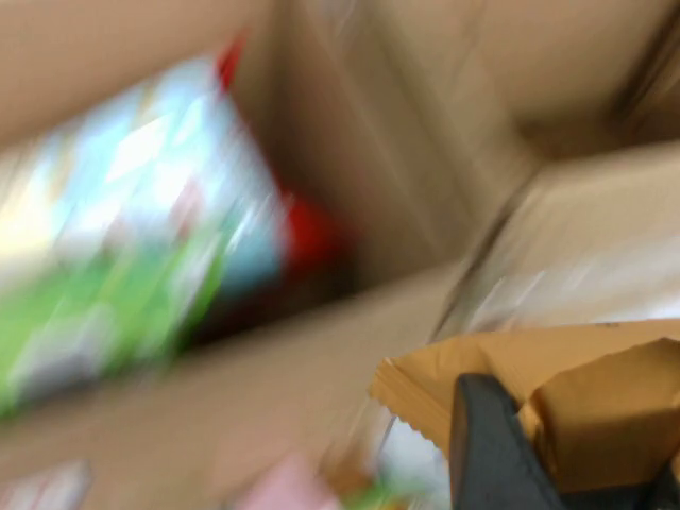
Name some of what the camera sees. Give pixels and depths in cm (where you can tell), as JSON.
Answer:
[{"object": "light blue bag", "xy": [160, 171], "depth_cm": 31.3}, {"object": "green bag", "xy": [97, 320], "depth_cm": 26.1}, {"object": "tan snack packet", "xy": [510, 367]}, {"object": "red wrapper", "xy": [309, 235], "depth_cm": 33.0}, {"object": "open cardboard box", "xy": [425, 128], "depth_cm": 29.5}]

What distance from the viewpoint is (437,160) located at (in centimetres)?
28.8

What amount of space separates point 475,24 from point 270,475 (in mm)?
300

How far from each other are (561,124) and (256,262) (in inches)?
12.99

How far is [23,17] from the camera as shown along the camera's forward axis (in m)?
0.319

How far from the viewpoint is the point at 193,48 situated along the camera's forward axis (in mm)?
370

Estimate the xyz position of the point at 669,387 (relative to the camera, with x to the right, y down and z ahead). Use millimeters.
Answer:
(56, 21, 109)

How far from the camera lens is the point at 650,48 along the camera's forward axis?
494 mm

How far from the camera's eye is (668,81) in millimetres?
493

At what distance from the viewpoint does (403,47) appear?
1.026ft

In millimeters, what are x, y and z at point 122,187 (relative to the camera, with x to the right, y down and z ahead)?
(-103, -37, 311)

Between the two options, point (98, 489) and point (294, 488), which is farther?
point (294, 488)

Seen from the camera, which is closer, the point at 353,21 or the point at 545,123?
the point at 353,21

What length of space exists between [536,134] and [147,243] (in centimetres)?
35.0

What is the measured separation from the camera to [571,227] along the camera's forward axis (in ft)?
0.901

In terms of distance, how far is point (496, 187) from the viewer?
0.260m

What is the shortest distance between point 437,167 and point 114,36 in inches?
7.50

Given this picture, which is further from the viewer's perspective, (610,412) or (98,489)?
(98,489)
